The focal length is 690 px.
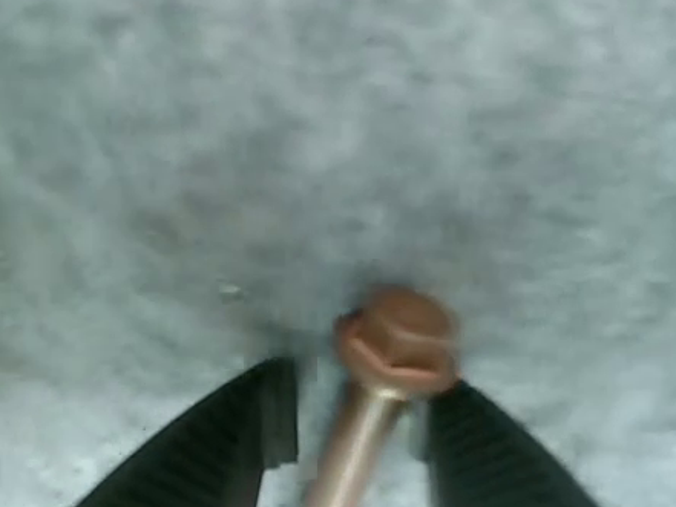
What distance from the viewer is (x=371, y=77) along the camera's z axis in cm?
10.2

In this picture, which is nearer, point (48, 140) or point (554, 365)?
point (48, 140)

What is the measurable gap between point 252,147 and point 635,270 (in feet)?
0.221

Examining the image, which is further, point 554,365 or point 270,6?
point 554,365

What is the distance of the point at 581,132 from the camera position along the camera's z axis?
4.22 inches

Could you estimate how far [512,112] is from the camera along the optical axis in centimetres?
10.5

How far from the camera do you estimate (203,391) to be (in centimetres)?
12.1

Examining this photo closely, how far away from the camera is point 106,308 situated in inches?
4.48

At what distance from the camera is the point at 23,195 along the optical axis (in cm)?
10.5

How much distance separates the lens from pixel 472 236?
11.3 cm

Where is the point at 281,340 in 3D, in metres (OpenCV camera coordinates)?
(-0.010, 0.015, 0.118)

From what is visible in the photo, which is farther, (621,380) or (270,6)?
(621,380)

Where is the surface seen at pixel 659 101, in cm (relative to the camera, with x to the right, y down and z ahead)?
(4.9, -2.3, 10.6)

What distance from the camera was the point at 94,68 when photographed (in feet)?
0.324

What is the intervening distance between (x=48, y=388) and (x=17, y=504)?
0.027m

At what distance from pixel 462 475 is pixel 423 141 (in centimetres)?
4.9

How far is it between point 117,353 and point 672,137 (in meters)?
0.097
